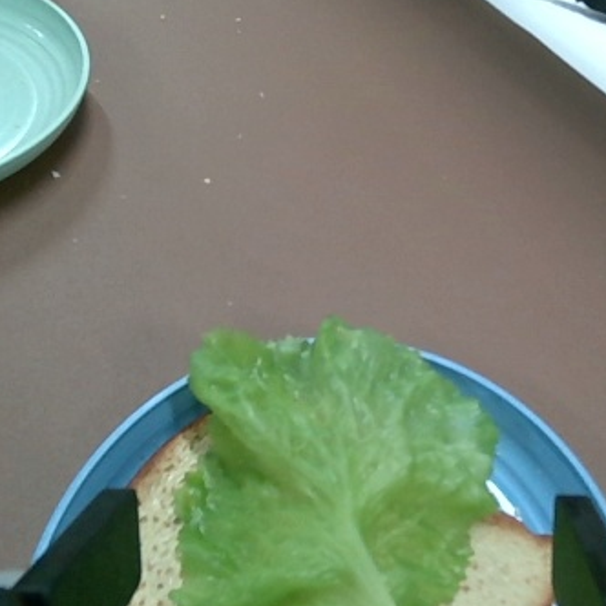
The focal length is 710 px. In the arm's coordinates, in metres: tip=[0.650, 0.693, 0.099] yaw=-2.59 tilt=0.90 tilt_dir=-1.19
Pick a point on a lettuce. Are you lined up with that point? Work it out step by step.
Lettuce: at (334, 497)
Going straight down, the gripper lands at: (328, 575)
Error right in the picture ≈ 0.001 m
Error up in the picture ≈ 0.023 m
Picture right, in the arm's axes = (cos(yaw), sin(yaw)) = (cos(-2.59), sin(-2.59)) = (-0.852, -0.524)
Picture up, in the arm's axes = (-sin(yaw), cos(yaw)) = (0.524, -0.852)
Move = error right × picture right + error up × picture up = 0.001 × (-0.852, -0.524) + 0.023 × (0.524, -0.852) = (0.011, -0.020) m
Target = tip + move = (0.650, 0.693) + (0.011, -0.020) = (0.661, 0.673) m
Distance to move = √(0.011² + (-0.020)²) = 0.023 m
Lined up (within 0.02 m)? 0.023 ≥ 0.02, so no
